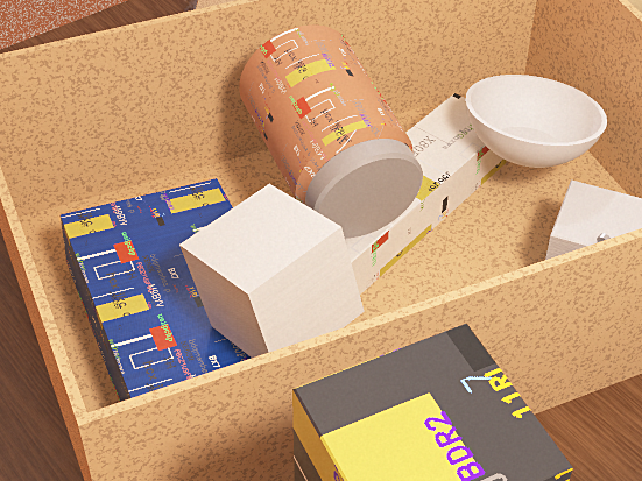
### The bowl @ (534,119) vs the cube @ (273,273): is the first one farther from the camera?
yes

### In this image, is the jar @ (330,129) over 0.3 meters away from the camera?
yes

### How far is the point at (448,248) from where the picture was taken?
0.688 meters

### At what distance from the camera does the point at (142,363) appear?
0.570 meters

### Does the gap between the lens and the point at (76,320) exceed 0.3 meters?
yes

